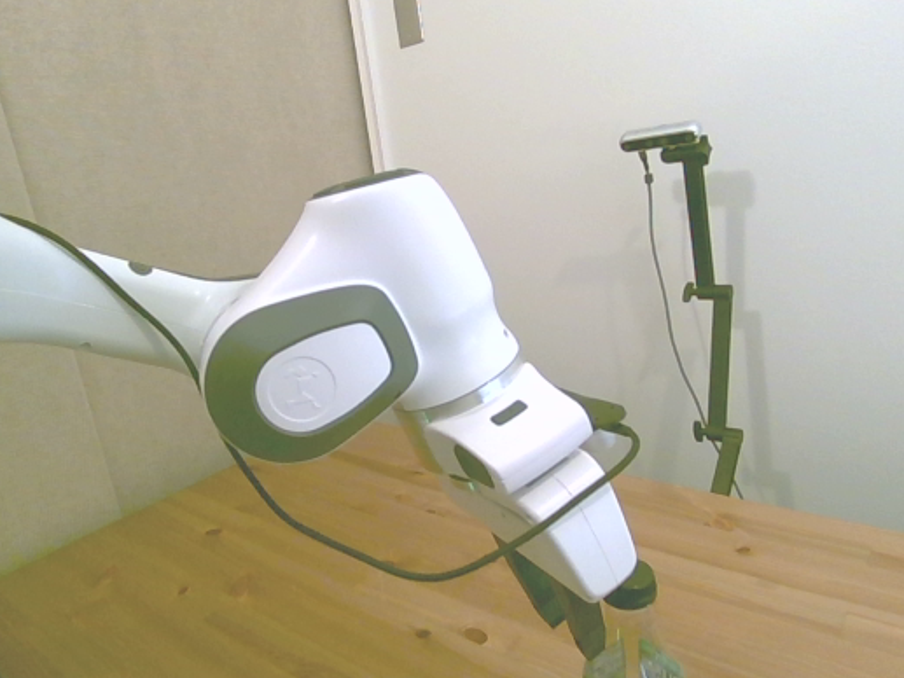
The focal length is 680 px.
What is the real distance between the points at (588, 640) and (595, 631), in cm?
0.7
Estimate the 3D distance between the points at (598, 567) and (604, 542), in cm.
1.3
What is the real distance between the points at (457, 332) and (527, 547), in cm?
14.4
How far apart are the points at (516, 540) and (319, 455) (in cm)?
14.7
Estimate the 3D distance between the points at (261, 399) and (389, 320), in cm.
7.5
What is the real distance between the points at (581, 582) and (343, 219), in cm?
22.8
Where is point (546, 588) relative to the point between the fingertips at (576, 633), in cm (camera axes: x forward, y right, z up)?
1.4, -1.9, 2.7
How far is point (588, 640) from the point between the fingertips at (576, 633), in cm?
4.0
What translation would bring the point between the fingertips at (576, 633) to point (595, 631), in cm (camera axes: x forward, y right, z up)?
-3.7, 0.5, 1.7
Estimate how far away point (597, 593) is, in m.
0.36
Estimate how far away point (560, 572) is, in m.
0.38
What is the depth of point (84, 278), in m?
0.40
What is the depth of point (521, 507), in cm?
35.9
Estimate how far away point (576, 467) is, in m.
0.36
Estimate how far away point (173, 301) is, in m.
0.43
